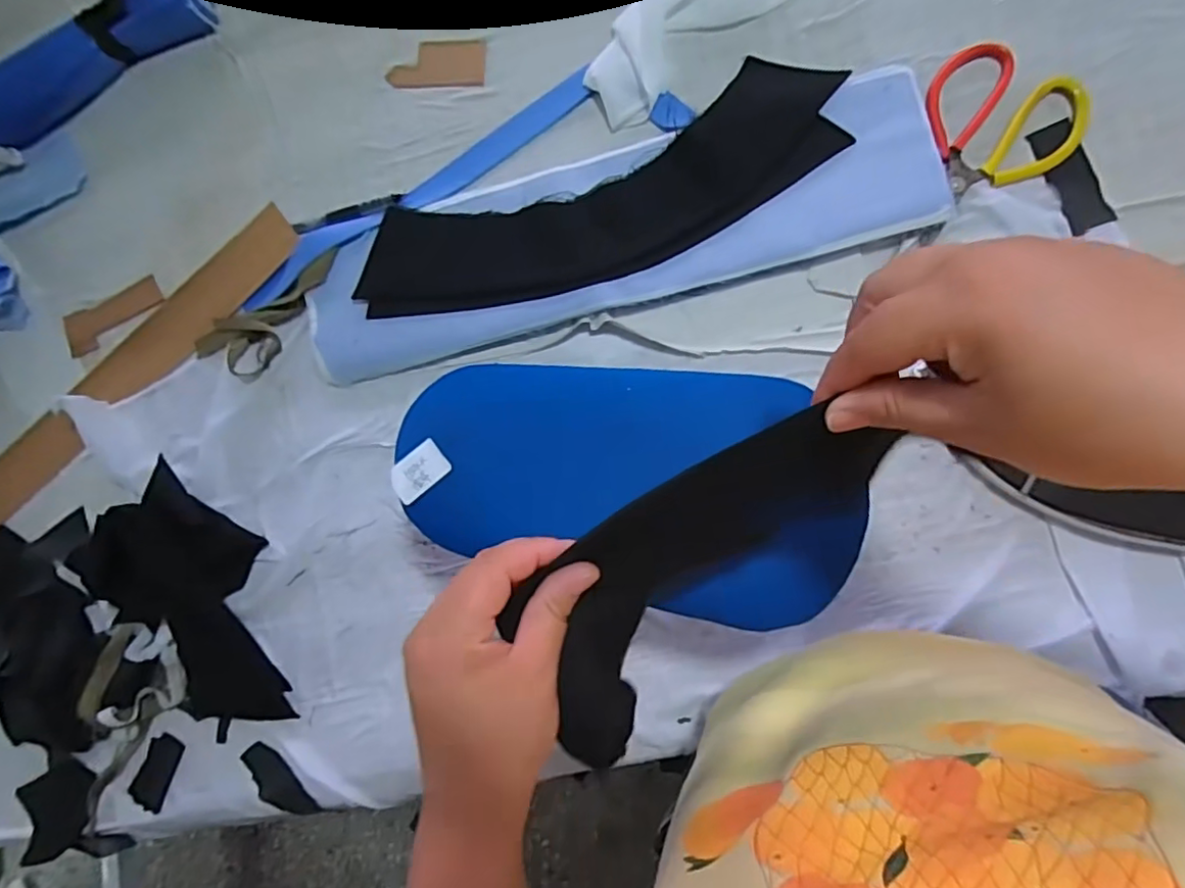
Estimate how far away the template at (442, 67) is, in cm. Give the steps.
Edges: (386, 72), (486, 69)
Real span ≈ 8.5 cm
Span in the image = √((486 - 386)² + (72 - 69)²) = 100 px
Focal length ≈ 600 px
Distance from the camera = focal length · real span / span in the image = 600 · 8.5 / 100 = 51.0 cm
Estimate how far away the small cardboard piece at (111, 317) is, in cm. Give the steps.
Edges: (66, 339), (162, 293)
Real span ≈ 9.6 cm
Span in the image = √((162 - 66)² + (339 - 293)²) = 106 px
Distance from the camera = focal length · real span / span in the image = 600 · 9.6 / 106 = 54.3 cm
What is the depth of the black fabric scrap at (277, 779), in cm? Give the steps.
Edges: (254, 743), (309, 815)
Real span ≈ 7.3 cm
Span in the image = √((309 - 254)² + (815 - 743)²) = 91 px
Distance from the camera = focal length · real span / span in the image = 600 · 7.3 / 91 = 48.1 cm
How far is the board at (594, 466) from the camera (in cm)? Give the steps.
Edges: (402, 418), (865, 534)
Real span ≈ 28.5 cm
Span in the image = √((865 - 402)² + (534 - 418)²) = 477 px
Distance from the camera = focal length · real span / span in the image = 600 · 28.5 / 477 = 35.8 cm
